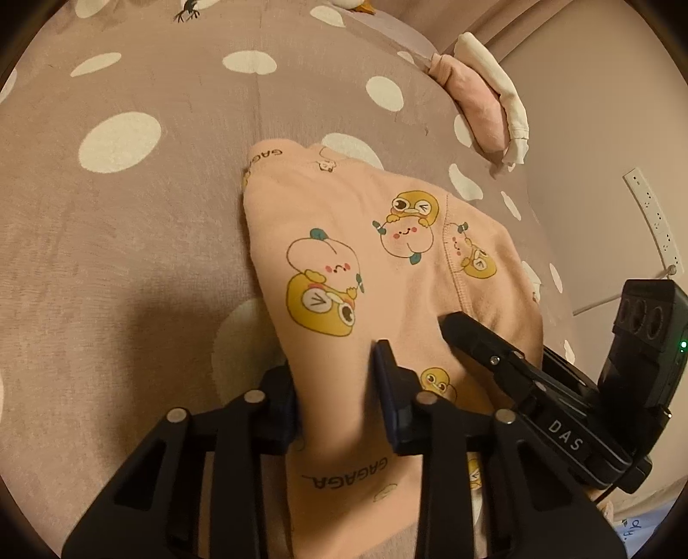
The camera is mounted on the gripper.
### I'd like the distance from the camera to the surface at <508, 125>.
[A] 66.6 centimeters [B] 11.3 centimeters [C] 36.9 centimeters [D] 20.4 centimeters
C

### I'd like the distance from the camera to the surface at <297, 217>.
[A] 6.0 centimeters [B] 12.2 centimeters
B

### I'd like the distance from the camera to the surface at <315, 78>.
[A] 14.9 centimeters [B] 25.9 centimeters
B

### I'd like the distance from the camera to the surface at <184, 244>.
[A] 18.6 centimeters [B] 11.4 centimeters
B

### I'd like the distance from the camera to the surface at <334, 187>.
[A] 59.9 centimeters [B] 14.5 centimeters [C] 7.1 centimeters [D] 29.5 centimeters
B

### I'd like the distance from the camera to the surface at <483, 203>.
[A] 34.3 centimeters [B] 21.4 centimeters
A

